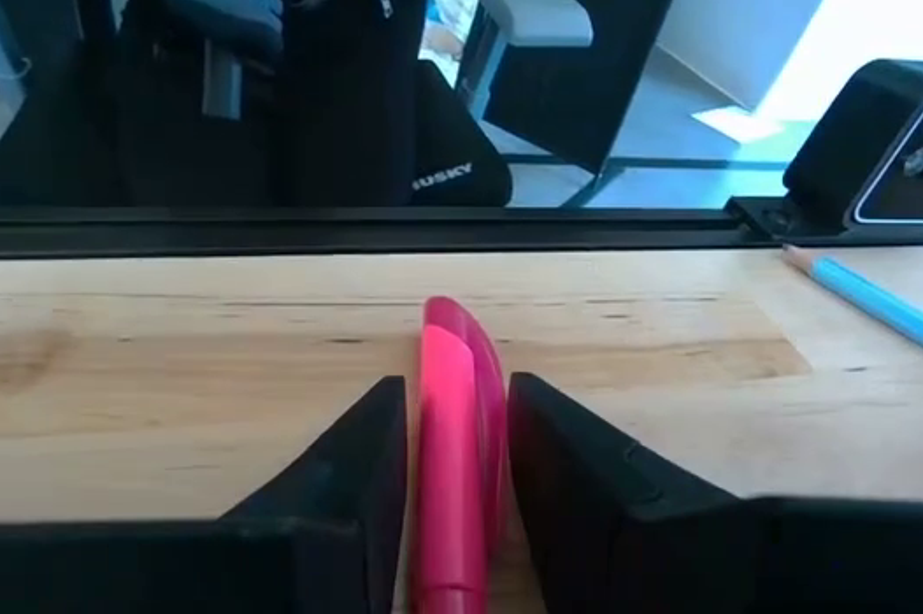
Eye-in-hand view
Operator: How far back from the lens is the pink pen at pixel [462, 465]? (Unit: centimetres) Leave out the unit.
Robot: 9.4
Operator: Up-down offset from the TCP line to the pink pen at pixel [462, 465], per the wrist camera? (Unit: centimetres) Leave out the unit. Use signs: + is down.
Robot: 0.3
